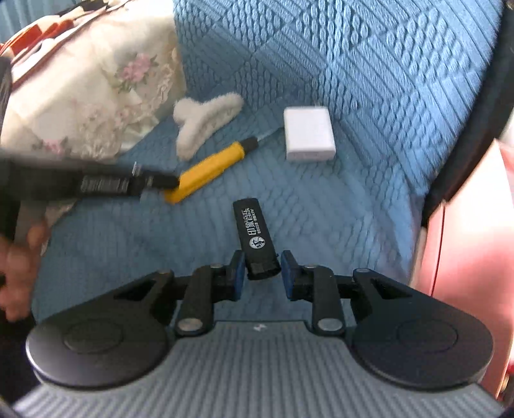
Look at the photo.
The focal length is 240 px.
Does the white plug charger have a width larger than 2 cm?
yes
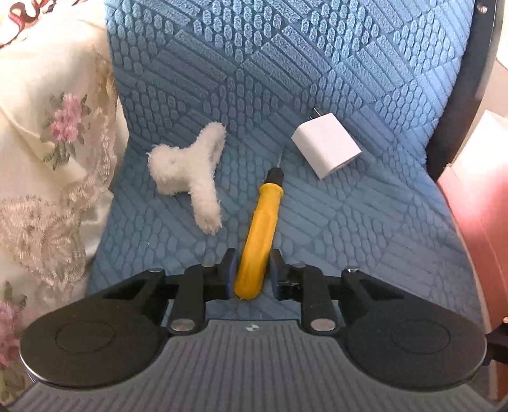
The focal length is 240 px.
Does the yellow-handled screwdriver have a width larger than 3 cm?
no
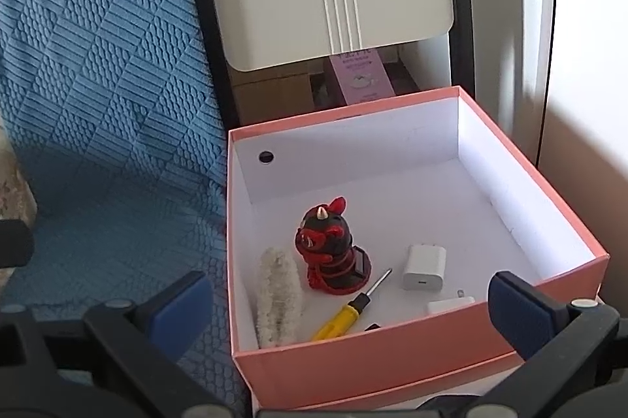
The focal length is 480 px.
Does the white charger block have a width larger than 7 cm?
no
